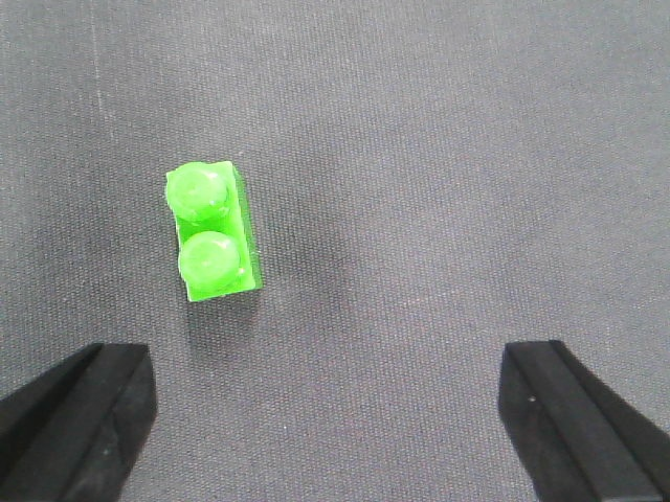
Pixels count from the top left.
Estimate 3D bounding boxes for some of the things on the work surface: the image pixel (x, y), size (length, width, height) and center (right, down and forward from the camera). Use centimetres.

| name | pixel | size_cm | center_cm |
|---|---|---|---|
| green toy brick | [218, 256] | [5.7, 3.2, 6.0] | [-5.5, -0.8, 24.3] |

